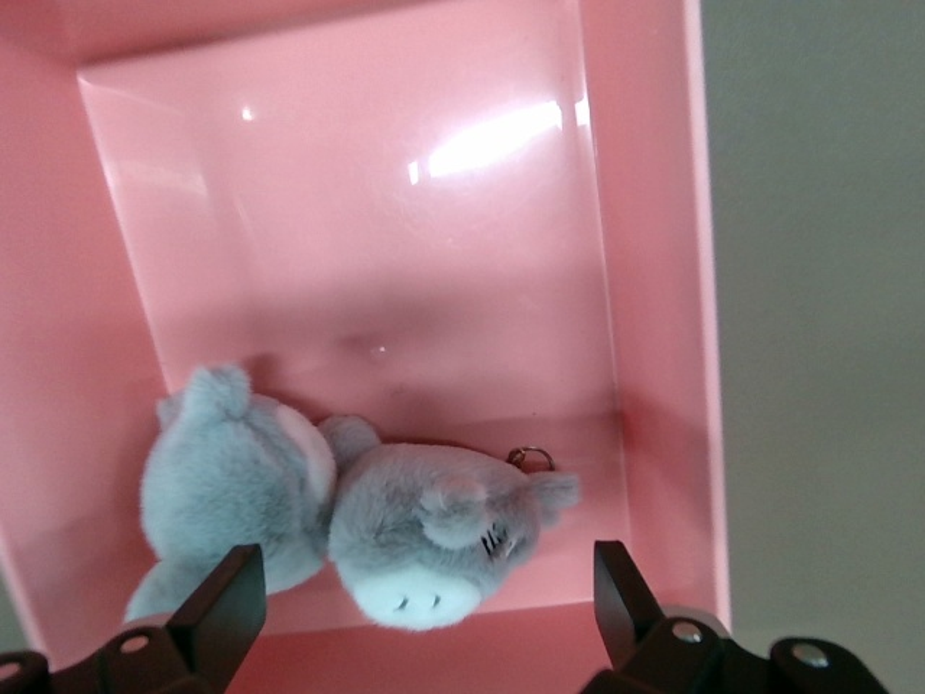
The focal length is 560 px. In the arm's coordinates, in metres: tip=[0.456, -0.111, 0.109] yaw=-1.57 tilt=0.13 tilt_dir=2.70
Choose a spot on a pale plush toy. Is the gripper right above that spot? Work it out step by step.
Pale plush toy: pixel (435, 524)
Going straight down, the gripper lands at: (444, 466)
Error right in the picture: about -0.001 m
Error up in the picture: about -0.013 m
Picture right, in the arm's axes = (cos(yaw), sin(yaw)) = (cos(-1.57), sin(-1.57)) = (0.001, -1.000)
Picture up, in the arm's axes = (-sin(yaw), cos(yaw)) = (1.000, 0.001)
Move = error right * picture right + error up * picture up = -0.001 * (0.001, -1.000) + (-0.013) * (1.000, 0.001) = (-0.013, 0.001) m
Target = tip + move = (0.456, -0.111) + (-0.013, 0.001) = (0.443, -0.110) m
Length of the move = sqrt((-0.013)^2 + 0.001^2) = 0.013 m
Lined up (within 0.02 m)? 0.013 < 0.02, so yes
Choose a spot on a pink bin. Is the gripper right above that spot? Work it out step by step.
Pink bin: pixel (428, 210)
Going straight down, the gripper lands at: (444, 466)
Error right in the picture: about -0.009 m
Error up in the picture: about 0.099 m
Picture right, in the arm's axes = (cos(yaw), sin(yaw)) = (cos(-1.57), sin(-1.57)) = (0.001, -1.000)
Picture up, in the arm's axes = (-sin(yaw), cos(yaw)) = (1.000, 0.001)
Move = error right * picture right + error up * picture up = -0.009 * (0.001, -1.000) + 0.099 * (1.000, 0.001) = (0.099, 0.009) m
Target = tip + move = (0.456, -0.111) + (0.099, 0.009) = (0.555, -0.102) m
Length of the move = sqrt(0.099^2 + 0.009^2) = 0.099 m
Lined up (within 0.02 m)? 0.099 >= 0.02, so no
